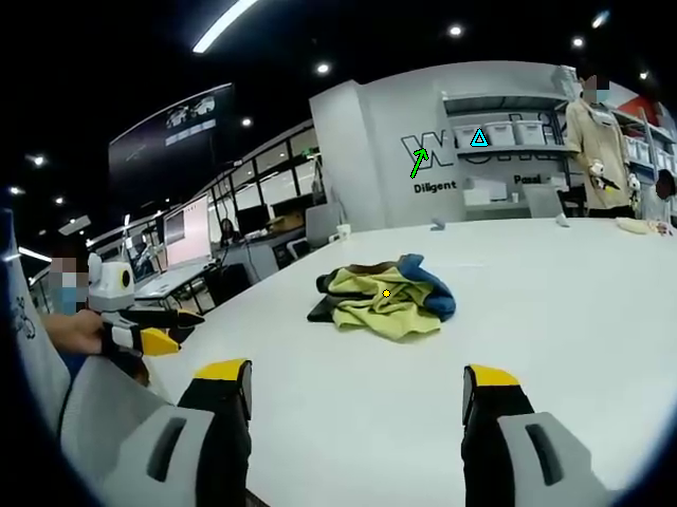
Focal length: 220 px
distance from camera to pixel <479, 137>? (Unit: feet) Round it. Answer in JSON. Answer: {"estimate_ft": 5}
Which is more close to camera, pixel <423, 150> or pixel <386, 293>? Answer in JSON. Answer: {"estimate": "pixel <386, 293>"}
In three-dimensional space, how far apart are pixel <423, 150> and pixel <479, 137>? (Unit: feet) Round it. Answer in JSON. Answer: {"estimate_ft": 3}
